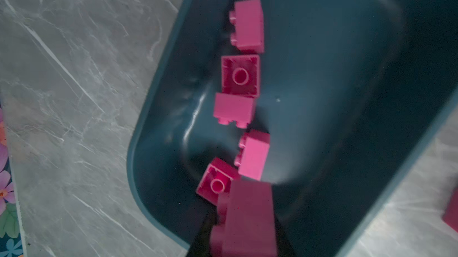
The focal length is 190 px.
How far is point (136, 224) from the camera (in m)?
0.225
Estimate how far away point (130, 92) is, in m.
0.205
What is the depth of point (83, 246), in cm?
24.3
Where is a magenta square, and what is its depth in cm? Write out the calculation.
Location: (240, 67)
Edge pixels: (221, 76), (259, 76)
Size in the image = 259 - 221 = 38 px
True size: about 3.2 cm
Distance from the camera = focal length * true size / size in the image = 190 * 3.2 / 38 = 16.0 cm
